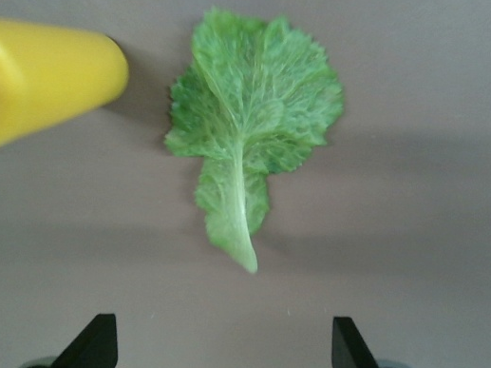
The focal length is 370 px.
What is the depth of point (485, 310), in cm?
33.0
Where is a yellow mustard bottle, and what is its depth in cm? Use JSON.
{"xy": [20, 79], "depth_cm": 12.9}
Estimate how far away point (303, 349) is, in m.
0.34
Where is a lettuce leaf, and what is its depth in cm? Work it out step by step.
Location: (256, 99)
Edge pixels: (196, 203), (291, 30)
Apparent span = √((291 - 196)² + (203 - 30)²) = 197 px
Physical span ≈ 13.8 cm
Distance = focal length × physical span / apparent span = 370 × 13.8 / 197 = 25.9 cm
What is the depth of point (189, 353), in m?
0.34
